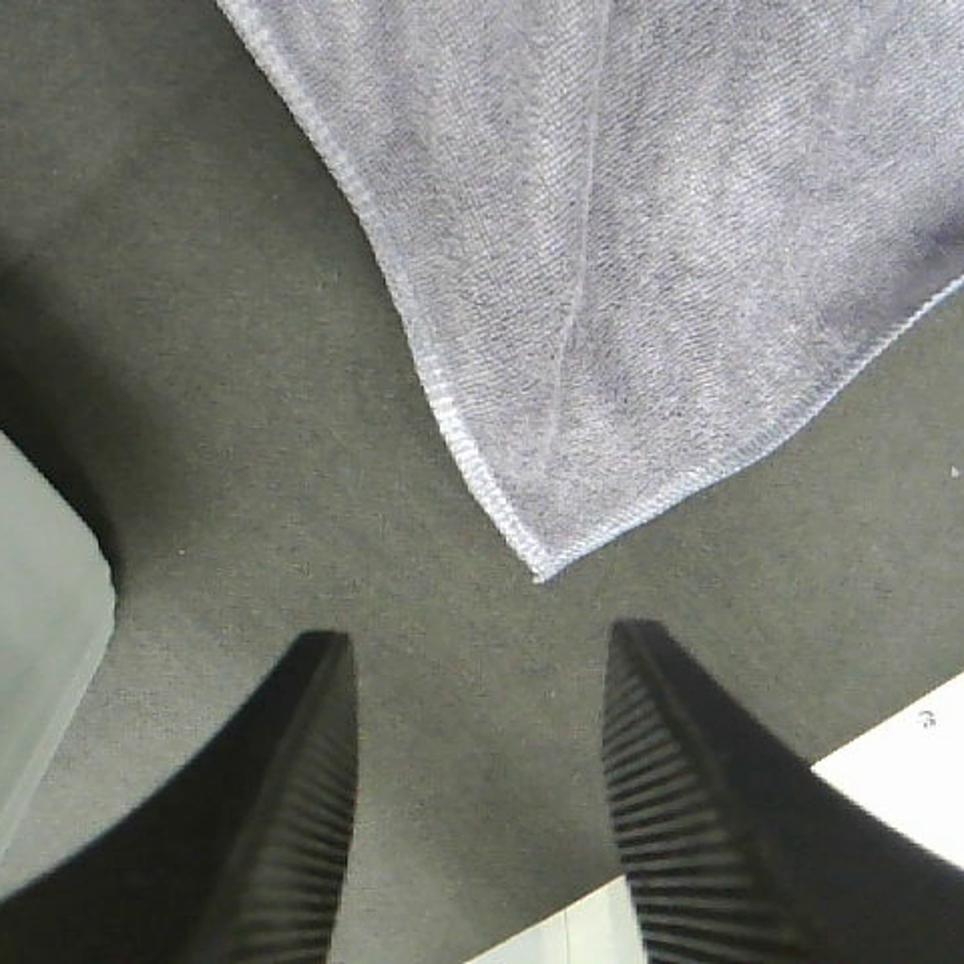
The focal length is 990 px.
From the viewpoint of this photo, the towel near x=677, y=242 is 0.233 m away.
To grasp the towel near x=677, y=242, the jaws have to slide right.
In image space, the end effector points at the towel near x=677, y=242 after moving up.
